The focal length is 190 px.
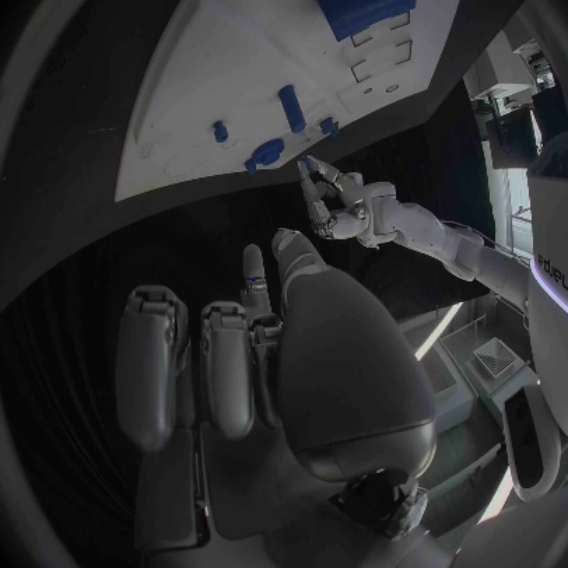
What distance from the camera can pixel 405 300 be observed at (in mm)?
1415

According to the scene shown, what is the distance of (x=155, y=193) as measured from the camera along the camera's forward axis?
237 millimetres

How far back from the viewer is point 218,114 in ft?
0.462

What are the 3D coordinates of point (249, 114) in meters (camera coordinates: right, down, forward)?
(-0.038, -0.144, 0.167)

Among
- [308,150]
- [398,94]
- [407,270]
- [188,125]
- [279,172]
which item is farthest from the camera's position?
[407,270]

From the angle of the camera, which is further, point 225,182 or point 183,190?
point 225,182

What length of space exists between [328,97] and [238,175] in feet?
0.755

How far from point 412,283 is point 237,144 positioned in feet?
5.159

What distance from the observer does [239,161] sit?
0.992ft

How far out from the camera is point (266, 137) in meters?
0.257

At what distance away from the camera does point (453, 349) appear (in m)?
1.965

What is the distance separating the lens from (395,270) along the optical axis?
1.291 m

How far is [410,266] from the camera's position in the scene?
4.143ft

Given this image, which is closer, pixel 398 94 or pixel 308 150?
pixel 398 94

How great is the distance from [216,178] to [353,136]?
1.261 ft

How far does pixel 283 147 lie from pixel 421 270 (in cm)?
146.7

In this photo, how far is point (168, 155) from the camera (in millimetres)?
173

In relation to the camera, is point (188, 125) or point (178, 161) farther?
point (178, 161)

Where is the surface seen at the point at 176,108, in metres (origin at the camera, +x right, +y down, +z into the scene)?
(-0.082, -0.105, 0.105)

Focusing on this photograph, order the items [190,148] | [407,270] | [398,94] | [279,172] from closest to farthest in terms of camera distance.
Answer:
[190,148] → [398,94] → [279,172] → [407,270]

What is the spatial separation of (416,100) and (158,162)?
0.503m

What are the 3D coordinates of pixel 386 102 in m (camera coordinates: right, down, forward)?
(0.193, -0.284, 0.266)

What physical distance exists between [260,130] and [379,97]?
0.686ft
